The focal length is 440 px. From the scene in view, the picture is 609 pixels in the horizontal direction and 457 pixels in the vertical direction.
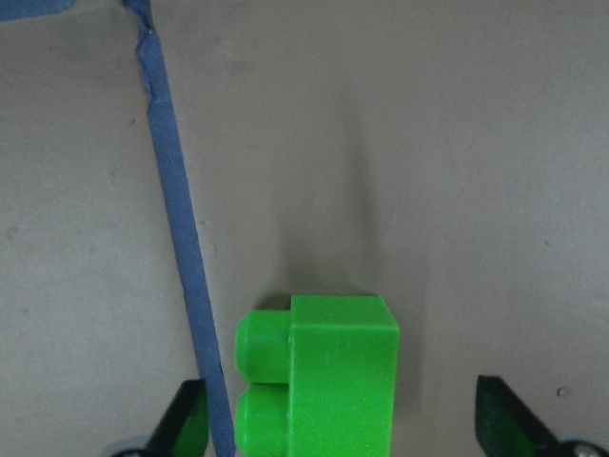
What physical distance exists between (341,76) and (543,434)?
0.431ft

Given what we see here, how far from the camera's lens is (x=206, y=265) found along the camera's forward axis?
17.9 cm

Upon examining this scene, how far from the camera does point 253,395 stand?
168 millimetres

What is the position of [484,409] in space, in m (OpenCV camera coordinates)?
(0.055, 0.058, 0.138)

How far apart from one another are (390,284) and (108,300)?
117mm

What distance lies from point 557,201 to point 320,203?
9.6 cm

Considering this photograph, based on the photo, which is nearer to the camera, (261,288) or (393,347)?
(393,347)

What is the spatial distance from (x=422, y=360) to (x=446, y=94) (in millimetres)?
111

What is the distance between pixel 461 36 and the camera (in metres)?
0.165

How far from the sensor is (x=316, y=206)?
0.175m

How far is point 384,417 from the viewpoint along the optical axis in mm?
157

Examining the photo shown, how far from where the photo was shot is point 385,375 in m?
0.154

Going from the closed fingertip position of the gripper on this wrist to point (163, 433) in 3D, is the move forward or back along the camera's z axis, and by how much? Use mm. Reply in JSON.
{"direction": "back", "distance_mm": 48}

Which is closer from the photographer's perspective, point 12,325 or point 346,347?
point 346,347

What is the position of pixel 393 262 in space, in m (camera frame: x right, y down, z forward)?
(0.034, 0.015, 0.181)

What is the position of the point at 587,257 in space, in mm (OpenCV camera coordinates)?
(116, 13, 183)

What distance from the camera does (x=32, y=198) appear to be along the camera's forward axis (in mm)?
172

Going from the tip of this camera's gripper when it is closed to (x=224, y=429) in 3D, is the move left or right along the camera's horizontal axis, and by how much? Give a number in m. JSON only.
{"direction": "left", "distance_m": 0.049}

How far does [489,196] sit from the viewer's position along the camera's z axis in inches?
6.96

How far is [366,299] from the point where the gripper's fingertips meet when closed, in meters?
0.037

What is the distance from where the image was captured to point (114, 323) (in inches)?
7.19

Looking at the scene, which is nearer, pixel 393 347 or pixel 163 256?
pixel 393 347

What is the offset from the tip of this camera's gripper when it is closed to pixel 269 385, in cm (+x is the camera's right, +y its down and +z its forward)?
(-2.6, 0.2, 1.0)

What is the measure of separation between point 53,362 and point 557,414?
0.222 metres

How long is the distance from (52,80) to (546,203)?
0.648 feet
